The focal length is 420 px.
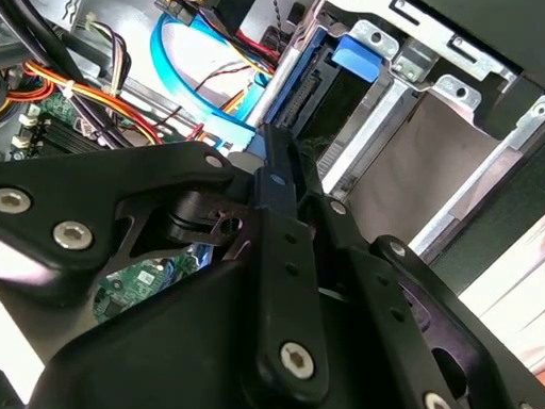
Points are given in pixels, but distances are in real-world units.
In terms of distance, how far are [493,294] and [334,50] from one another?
12.56 inches

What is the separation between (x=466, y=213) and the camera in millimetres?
158

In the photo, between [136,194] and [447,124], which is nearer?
[136,194]

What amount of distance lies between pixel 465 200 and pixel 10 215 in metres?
0.145

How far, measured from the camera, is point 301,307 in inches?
3.01

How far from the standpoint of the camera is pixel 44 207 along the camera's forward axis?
71mm

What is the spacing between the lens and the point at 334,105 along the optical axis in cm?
15.9

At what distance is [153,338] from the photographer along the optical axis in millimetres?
65

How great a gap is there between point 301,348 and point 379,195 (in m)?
0.220

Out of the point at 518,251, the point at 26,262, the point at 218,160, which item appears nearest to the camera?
the point at 26,262

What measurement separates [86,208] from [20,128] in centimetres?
28.0

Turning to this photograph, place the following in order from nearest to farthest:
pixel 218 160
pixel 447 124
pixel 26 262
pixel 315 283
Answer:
pixel 26 262 → pixel 315 283 → pixel 218 160 → pixel 447 124

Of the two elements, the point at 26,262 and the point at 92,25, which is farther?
the point at 92,25

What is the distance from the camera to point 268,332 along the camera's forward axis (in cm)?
6.8

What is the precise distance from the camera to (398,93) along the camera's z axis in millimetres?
153

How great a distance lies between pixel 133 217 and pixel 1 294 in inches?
1.23

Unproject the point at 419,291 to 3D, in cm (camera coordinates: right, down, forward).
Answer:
(3.6, 2.1, 10.6)

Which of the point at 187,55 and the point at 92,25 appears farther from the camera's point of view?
the point at 187,55

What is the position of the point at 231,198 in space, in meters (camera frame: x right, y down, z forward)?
(-0.011, -0.002, 0.112)

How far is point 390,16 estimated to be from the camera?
0.129 m

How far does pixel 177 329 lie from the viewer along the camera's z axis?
6.9cm

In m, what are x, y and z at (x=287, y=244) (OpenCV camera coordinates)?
(0.003, 0.008, 0.091)

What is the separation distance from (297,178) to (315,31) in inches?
2.40
